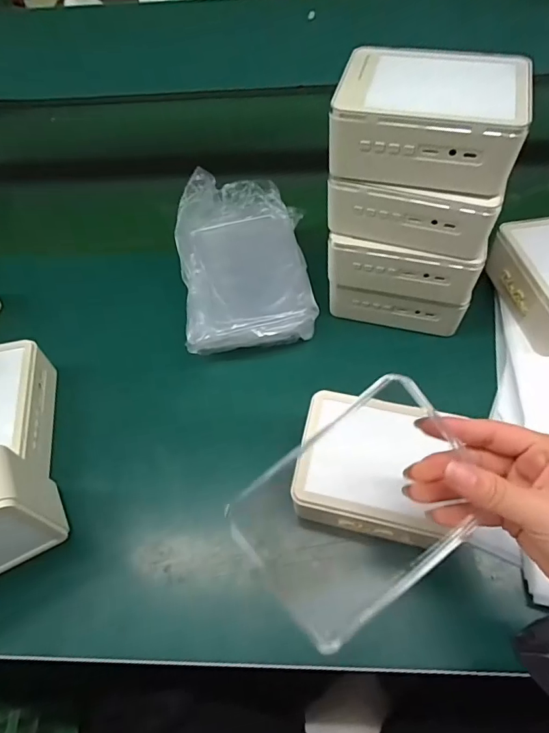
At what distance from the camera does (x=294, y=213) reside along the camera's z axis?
1.841ft

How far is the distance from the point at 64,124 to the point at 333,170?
0.66 m

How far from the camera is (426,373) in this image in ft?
1.62

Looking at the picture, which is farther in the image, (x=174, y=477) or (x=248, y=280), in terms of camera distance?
(x=248, y=280)

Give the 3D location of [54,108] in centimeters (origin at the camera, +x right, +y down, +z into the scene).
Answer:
(-38.3, -44.8, 80.0)

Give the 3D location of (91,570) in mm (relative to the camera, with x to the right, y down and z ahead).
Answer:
(-158, 176, 397)

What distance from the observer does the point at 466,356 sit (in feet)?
1.60

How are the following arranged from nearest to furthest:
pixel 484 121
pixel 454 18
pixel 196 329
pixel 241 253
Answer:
1. pixel 484 121
2. pixel 196 329
3. pixel 241 253
4. pixel 454 18

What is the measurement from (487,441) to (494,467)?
1.9 cm

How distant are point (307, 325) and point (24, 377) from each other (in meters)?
0.28

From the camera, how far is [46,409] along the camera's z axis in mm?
454

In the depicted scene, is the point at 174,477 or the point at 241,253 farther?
the point at 241,253

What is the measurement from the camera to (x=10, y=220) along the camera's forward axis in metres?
0.69

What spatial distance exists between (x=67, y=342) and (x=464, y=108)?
0.45 metres

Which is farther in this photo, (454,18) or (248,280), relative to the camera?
(454,18)

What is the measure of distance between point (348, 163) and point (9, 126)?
2.381 feet

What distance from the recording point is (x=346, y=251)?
1.414 ft

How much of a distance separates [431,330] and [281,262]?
0.18 meters

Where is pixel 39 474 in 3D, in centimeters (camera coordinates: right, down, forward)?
(-20.8, 9.5, 40.6)

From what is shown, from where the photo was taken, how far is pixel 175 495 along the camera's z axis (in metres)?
0.43

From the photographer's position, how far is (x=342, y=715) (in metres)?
0.51

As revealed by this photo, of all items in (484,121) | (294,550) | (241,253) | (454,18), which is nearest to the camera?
(484,121)

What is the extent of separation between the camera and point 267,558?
1.297ft
